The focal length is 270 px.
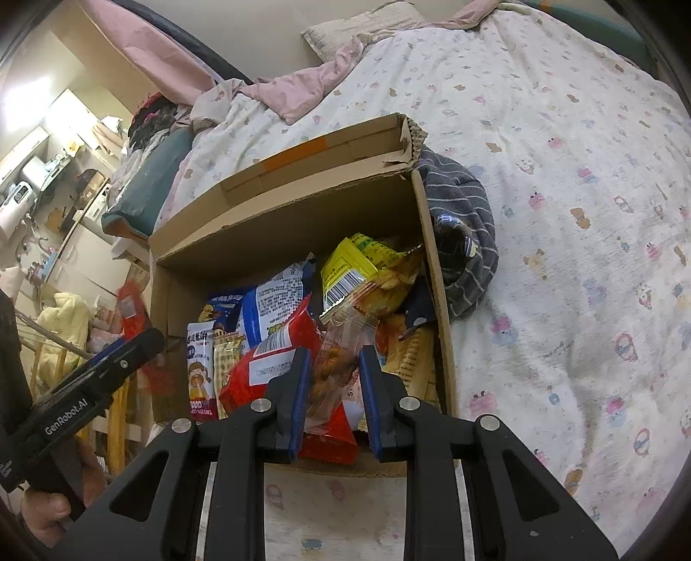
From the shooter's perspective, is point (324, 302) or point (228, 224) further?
point (228, 224)

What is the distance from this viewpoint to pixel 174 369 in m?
0.251

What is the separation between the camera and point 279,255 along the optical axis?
0.883 ft

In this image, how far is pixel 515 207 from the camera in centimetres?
22.8

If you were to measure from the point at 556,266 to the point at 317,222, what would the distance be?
225 mm

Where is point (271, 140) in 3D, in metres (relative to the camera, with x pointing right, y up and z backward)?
(-0.155, 0.362, -0.570)

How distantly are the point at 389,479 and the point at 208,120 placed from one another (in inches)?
34.86

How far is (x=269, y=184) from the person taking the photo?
360mm

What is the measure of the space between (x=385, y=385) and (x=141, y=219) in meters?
0.580

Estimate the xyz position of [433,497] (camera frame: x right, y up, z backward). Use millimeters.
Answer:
(21, -46, -41)

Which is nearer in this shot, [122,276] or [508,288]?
[508,288]

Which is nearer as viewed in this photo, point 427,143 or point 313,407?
point 313,407

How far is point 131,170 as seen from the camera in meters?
0.607

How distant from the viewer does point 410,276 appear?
189 mm

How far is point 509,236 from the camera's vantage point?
0.730 ft

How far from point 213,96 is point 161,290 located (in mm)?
779

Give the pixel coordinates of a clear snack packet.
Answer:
(335, 363)

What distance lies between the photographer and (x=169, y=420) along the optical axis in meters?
0.221
